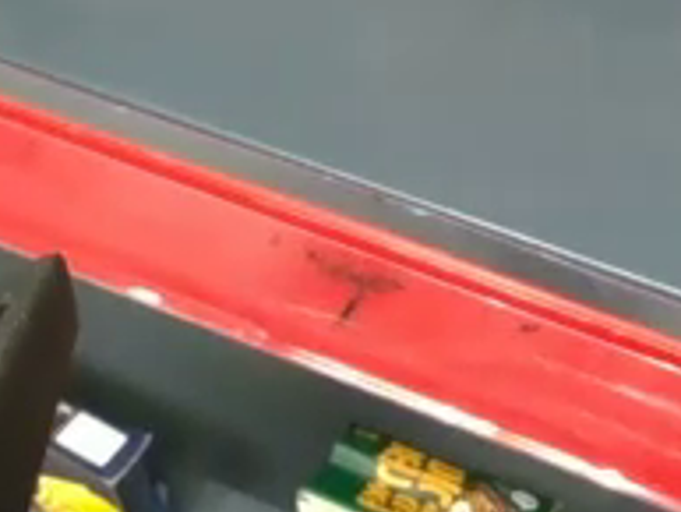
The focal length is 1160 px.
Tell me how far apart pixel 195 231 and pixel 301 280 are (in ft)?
0.099

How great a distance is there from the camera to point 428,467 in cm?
53.9

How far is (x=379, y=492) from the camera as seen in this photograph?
1.741 ft

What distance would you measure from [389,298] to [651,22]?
0.370 ft

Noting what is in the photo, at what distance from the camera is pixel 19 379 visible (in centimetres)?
11.0

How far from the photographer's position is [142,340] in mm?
745

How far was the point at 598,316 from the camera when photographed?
0.864 feet

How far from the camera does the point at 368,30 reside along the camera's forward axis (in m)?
0.325

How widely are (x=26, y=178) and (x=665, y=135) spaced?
16.6cm

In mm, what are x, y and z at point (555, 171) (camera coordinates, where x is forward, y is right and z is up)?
(288, 54, 21)

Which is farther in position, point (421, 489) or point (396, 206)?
point (421, 489)

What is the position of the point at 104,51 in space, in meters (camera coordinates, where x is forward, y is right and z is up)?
(0.321, -0.061, 0.054)

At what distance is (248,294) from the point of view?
0.986 ft

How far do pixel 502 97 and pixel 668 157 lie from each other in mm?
46

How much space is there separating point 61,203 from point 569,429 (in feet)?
0.469

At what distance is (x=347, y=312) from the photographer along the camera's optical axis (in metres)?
0.290

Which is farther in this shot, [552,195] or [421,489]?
[421,489]

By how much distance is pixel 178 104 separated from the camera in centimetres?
30.7

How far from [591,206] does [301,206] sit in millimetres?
70

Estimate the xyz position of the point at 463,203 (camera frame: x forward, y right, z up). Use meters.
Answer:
(0.283, 0.031, 0.013)
